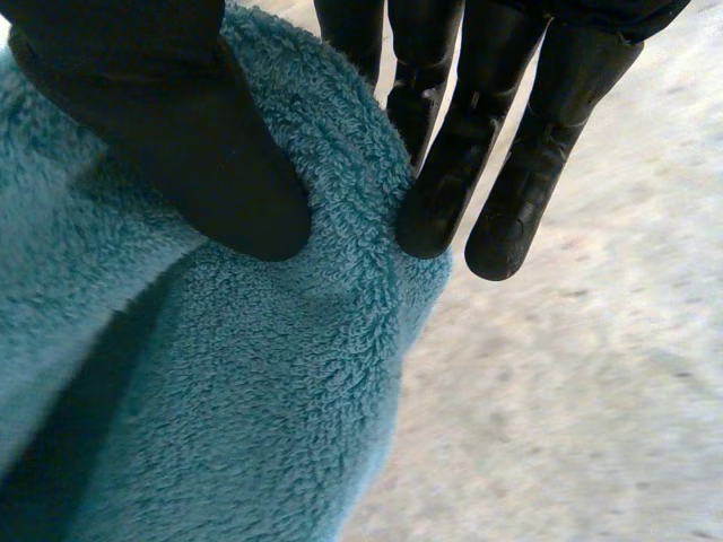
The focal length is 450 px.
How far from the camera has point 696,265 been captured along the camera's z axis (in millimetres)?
477

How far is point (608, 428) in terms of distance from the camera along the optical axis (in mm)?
446

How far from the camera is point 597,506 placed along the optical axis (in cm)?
42.6

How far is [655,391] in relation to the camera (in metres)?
0.449

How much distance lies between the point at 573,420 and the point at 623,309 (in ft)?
0.434

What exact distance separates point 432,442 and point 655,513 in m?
0.215

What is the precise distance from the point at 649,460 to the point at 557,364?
0.389 ft

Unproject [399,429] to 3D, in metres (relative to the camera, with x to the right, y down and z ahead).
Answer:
(0.046, 0.177, 0.485)

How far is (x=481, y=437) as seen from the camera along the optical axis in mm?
466

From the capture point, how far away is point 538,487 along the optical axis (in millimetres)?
441

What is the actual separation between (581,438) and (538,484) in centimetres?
6.4

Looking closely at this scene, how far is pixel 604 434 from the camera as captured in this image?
445 millimetres

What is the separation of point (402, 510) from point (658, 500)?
243mm

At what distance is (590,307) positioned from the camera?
0.488 m

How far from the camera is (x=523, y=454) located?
0.453m

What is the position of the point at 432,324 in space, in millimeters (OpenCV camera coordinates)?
(86, 66, 516)

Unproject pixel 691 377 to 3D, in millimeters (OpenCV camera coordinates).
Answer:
(339, 112, 446)

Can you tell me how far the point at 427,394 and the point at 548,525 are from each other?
16.7 cm
